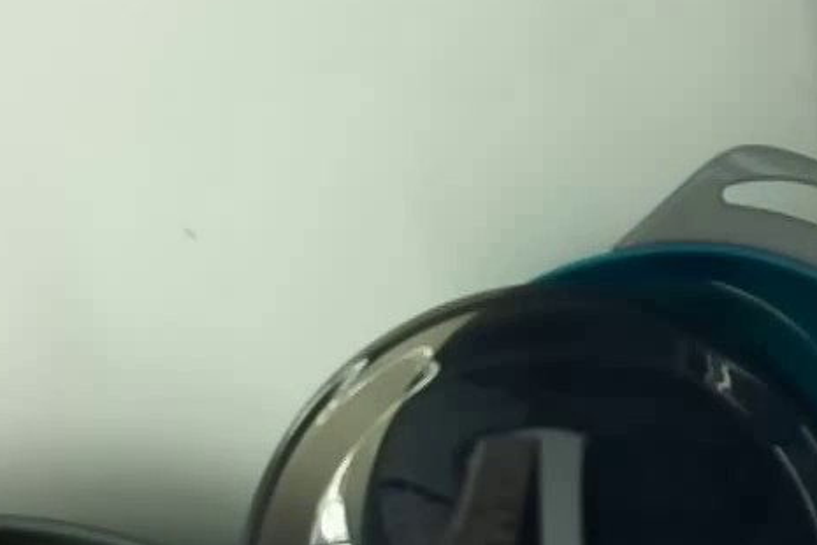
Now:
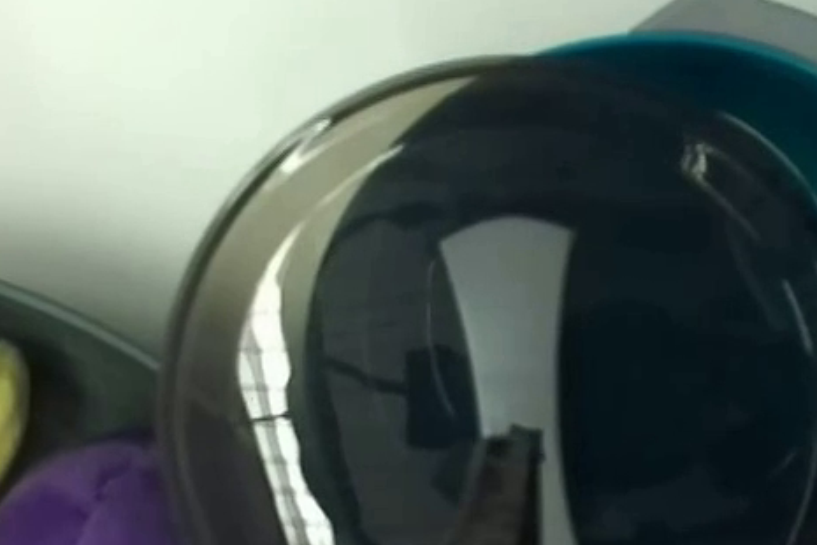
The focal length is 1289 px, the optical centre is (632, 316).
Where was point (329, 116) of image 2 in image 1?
[366, 356]
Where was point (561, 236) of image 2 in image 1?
[575, 440]
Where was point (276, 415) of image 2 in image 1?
out of view
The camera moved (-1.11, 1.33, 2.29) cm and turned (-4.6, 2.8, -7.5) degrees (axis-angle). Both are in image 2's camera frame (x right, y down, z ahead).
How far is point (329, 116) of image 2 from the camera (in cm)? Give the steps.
Same point in image 1: (366, 356)
Lens distortion: small
Corrected for the turn = (366, 356) rotated by (4.6, -2.8, 7.5) degrees = (303, 213)
Disparity in y = 213 - 116 = 97 px
Pixels from centre = 213 - 316 = -103 px
Depth = (focal length · move down - pixels from centre · move ahead) / disparity = (1289 · 1.33 - (-103) · 2.29) / 97 = (1714.37 - (-235.87)) / 97 = 1950.24 / 97 = 20.1 cm
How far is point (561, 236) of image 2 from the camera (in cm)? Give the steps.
Same point in image 1: (575, 440)
Lens distortion: small
Corrected for the turn = (575, 440) rotated by (4.6, -2.8, 7.5) degrees = (503, 324)
Disparity in y = 324 - 236 = 88 px
Pixels from centre = 324 - 316 = 8 px
Depth = (focal length · move down - pixels from centre · move ahead) / disparity = (1289 · 1.33 - 8 · 2.29) / 88 = (1714.37 - 18.32) / 88 = 1696.05 / 88 = 19.3 cm
